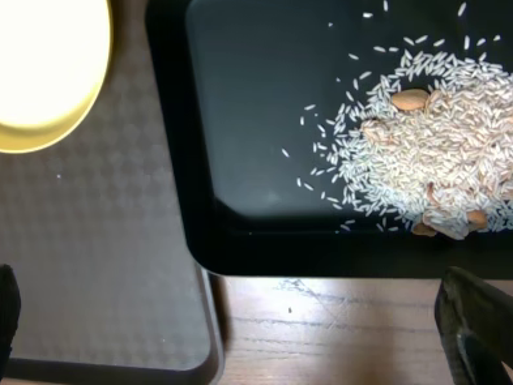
Question: Euclidean distance, fingertips → the black tray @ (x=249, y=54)?
A. 4.5 centimetres
B. 19.8 centimetres
C. 9.4 centimetres
D. 41.6 centimetres
Answer: B

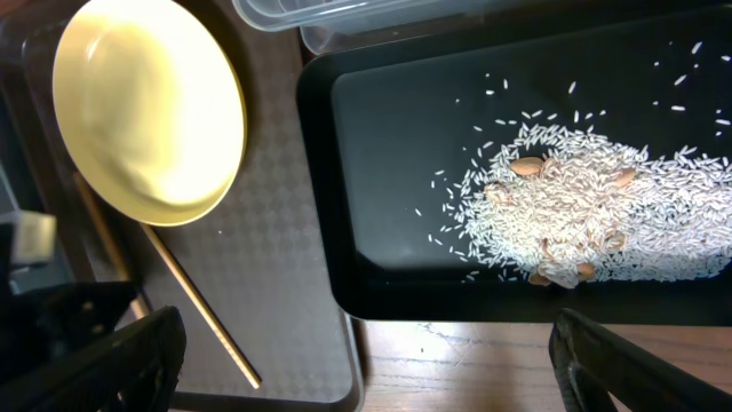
Question: Euclidean distance, fingertips → the yellow plate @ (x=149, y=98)?
A. 43.8 centimetres
B. 30.9 centimetres
C. 21.8 centimetres
Answer: B

